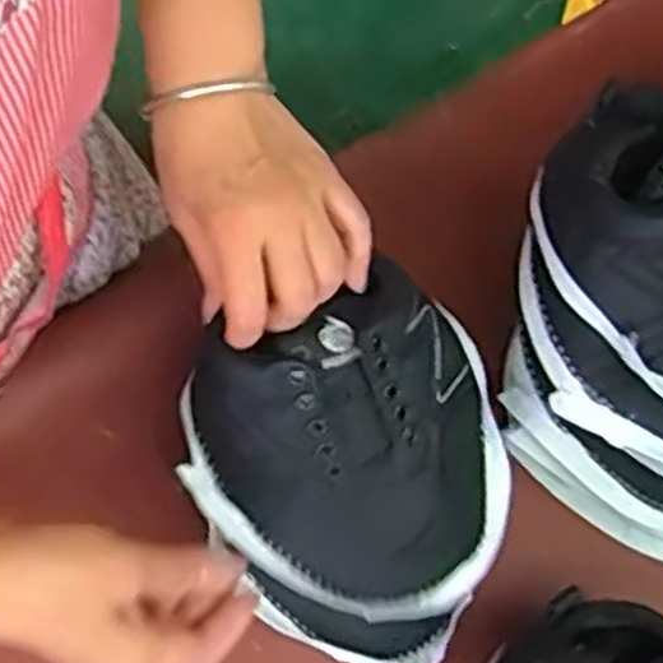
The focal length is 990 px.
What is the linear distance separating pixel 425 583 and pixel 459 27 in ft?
3.96

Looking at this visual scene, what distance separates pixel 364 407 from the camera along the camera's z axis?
518 millimetres

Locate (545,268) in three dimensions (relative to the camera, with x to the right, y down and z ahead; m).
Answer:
(0.115, -0.034, 0.544)

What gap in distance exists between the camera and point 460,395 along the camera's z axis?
551mm

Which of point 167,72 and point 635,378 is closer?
point 167,72

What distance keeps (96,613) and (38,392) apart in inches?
9.79

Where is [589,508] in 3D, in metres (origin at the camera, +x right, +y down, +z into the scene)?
(0.156, 0.107, 0.613)

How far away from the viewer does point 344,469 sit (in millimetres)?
523

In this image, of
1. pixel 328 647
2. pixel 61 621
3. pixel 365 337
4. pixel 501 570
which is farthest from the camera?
pixel 501 570

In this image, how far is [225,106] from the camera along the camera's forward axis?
0.47 meters

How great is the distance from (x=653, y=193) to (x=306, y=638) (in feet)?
1.01

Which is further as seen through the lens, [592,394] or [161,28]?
[592,394]

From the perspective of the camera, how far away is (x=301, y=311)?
497 millimetres

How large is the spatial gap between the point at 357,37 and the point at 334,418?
1.18 meters

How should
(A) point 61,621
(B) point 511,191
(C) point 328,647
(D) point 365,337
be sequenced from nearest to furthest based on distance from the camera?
(A) point 61,621
(D) point 365,337
(C) point 328,647
(B) point 511,191

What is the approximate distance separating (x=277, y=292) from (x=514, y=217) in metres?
0.30

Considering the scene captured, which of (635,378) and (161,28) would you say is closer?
(161,28)

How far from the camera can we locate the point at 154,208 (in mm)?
705

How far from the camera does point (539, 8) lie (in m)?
1.58

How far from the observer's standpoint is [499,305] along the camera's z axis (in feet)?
2.42

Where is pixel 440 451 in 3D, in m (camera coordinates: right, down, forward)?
(0.059, 0.065, 0.542)

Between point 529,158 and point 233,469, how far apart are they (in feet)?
1.12

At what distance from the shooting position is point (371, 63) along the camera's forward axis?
1.56 metres
